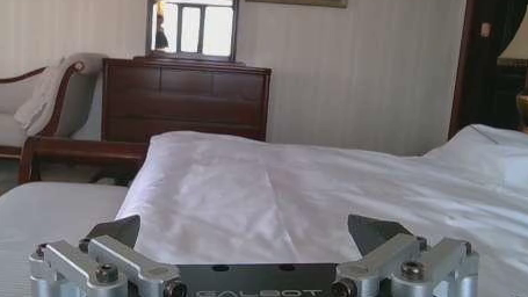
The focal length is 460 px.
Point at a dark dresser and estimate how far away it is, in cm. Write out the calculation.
Location: (152, 96)
Edge pixels: (103, 100), (267, 100)
Apparent size = 267 − 103 = 164 px
True size ≈ 111.8 cm
Distance from the camera = focal length × true size ÷ apparent size = 460 × 111.8 ÷ 164 = 313.6 cm
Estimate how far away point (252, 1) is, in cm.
351.7
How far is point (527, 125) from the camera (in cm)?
240.9
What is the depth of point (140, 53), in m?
3.543
